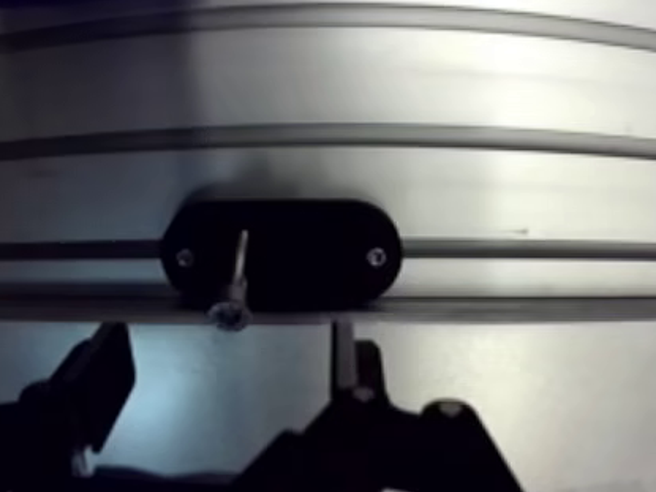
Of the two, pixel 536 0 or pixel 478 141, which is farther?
pixel 478 141

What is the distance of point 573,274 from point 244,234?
151 mm

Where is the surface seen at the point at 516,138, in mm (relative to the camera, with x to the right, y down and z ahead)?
(81, -47, 250)

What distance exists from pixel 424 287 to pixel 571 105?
10.5 centimetres

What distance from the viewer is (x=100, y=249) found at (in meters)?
0.27

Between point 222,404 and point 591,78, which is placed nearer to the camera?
point 591,78

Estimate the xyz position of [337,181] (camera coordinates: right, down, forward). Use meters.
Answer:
(0.004, -0.027, 0.255)

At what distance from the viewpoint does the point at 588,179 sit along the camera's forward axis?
25.2cm

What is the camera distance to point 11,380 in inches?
10.92

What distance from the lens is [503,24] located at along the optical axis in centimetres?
23.3

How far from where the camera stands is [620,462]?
29.5 centimetres

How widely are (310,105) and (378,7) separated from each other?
4.9 cm

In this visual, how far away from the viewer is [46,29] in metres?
0.23

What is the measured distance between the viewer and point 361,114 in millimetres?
244

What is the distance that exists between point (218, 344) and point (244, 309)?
0.06m

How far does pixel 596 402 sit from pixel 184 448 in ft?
0.70

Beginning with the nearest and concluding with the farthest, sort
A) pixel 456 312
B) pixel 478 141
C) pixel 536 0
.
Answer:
pixel 536 0
pixel 478 141
pixel 456 312

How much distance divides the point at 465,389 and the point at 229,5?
20.3 centimetres

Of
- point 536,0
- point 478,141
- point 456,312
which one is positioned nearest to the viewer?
point 536,0

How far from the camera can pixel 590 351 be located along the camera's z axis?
0.890 feet

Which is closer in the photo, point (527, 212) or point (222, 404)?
point (527, 212)

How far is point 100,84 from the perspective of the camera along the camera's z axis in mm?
240

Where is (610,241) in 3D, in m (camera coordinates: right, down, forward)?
(0.132, -0.004, 0.262)
